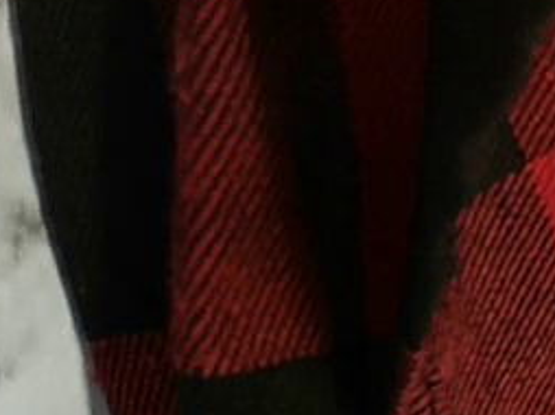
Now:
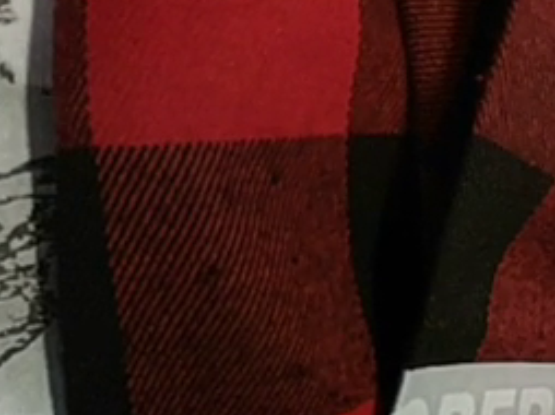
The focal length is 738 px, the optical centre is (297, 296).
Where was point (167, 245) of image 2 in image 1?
moved
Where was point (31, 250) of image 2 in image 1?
moved
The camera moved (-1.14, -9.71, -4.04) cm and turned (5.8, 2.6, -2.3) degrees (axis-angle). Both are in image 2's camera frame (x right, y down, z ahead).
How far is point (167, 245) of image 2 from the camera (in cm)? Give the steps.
In image 1: it moved, so can't triangulate
Depth ≈ 8.2 cm
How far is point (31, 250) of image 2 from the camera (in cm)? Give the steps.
In image 1: it moved, so can't triangulate
Depth ≈ 8.7 cm
